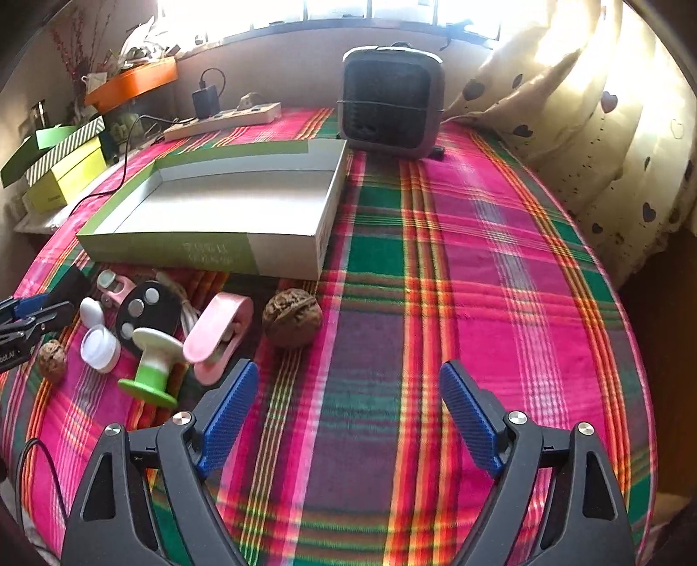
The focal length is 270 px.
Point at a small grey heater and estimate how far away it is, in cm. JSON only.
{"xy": [390, 105], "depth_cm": 22.6}
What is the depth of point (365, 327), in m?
0.142
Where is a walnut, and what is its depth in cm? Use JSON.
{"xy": [291, 319], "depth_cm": 12.1}
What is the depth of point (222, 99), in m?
0.495
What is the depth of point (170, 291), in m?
0.135
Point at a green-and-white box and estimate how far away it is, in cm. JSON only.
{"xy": [255, 209], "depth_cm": 20.8}
